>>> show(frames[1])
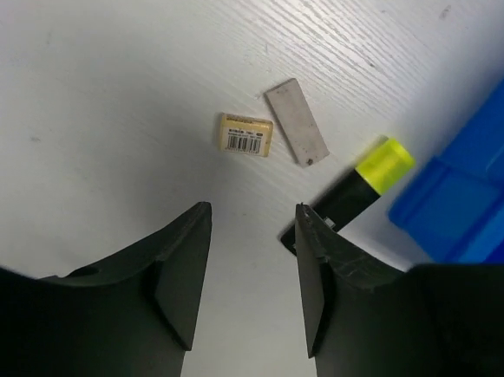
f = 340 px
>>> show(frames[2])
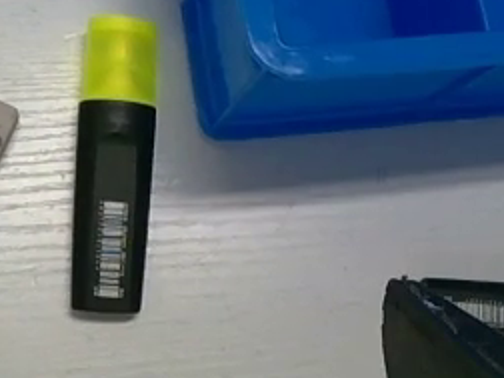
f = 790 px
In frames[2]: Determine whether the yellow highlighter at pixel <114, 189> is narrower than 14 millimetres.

no

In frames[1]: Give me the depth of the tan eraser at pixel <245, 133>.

214 millimetres

